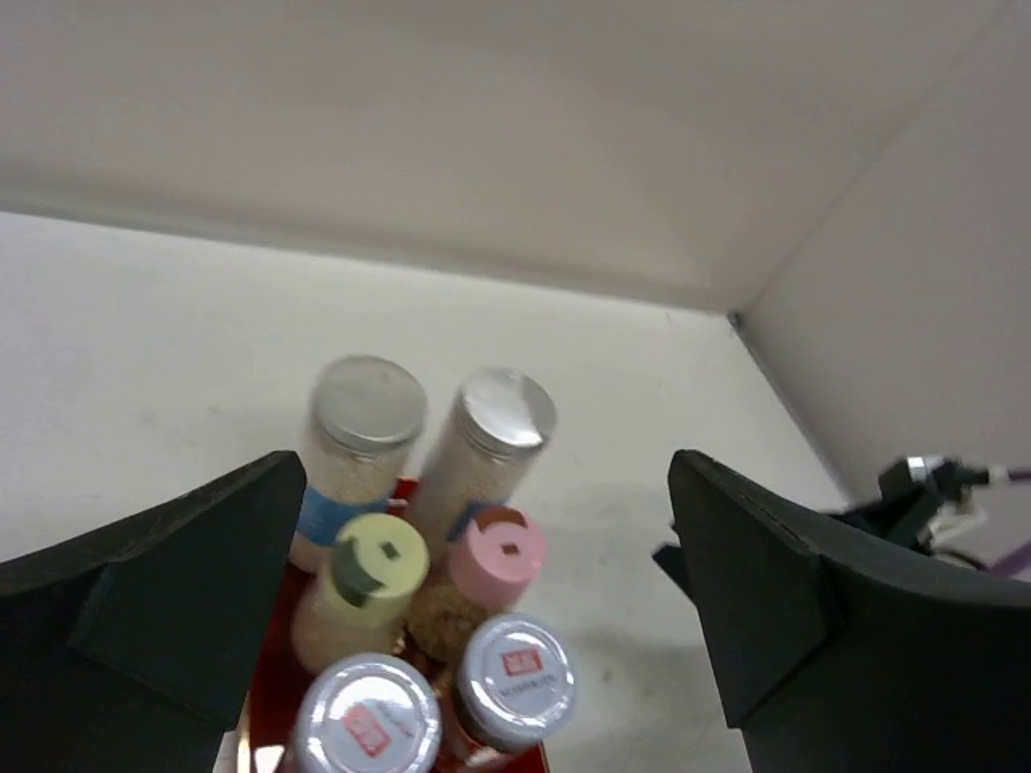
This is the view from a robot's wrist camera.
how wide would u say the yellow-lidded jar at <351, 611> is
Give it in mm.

About 49 mm across.

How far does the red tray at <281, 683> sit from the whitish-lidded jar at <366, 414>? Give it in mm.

Around 168 mm.

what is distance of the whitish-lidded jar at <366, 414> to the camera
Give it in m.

It's 0.314 m away.

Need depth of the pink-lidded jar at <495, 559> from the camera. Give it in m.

Depth: 0.337 m.

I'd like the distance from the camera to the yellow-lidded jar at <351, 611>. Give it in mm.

I'd say 310 mm.

